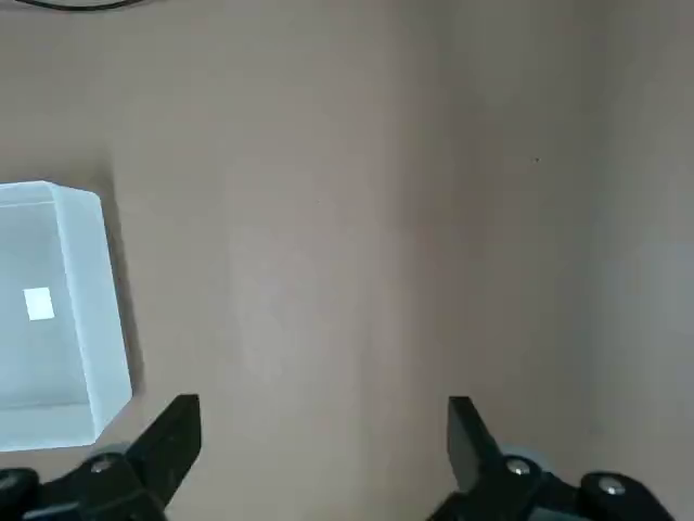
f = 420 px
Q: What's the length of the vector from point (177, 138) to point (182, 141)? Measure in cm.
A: It comes to 0.8 cm.
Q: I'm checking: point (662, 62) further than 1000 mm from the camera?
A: no
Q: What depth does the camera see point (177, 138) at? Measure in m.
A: I'd estimate 0.562 m.
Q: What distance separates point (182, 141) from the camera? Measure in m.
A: It's 0.563 m away.
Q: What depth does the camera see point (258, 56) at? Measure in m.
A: Roughly 0.548 m from the viewpoint.
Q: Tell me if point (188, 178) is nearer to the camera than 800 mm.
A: yes
